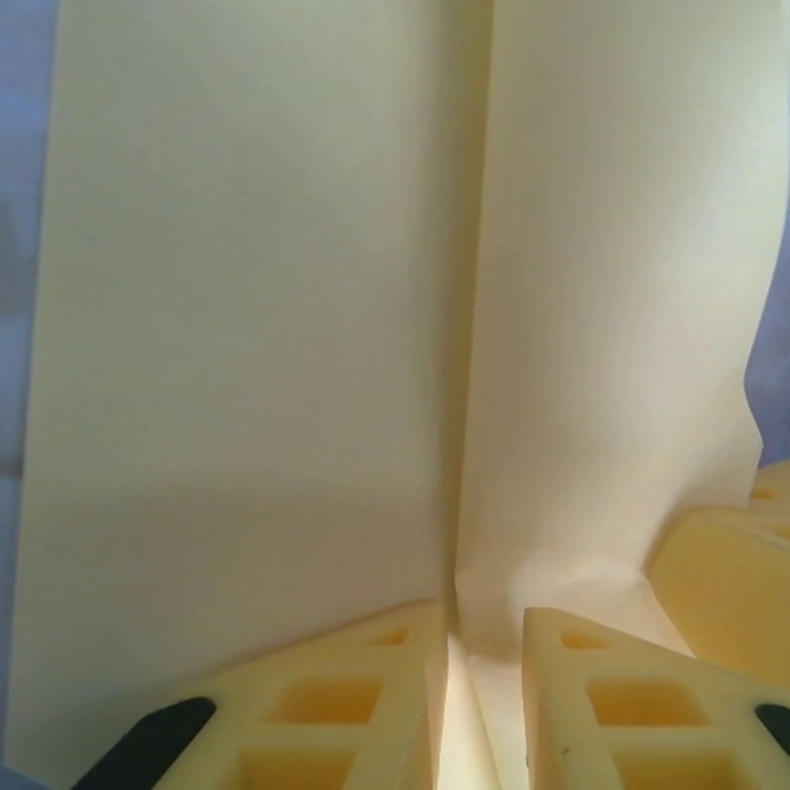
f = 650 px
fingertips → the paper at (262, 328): 5.6 cm
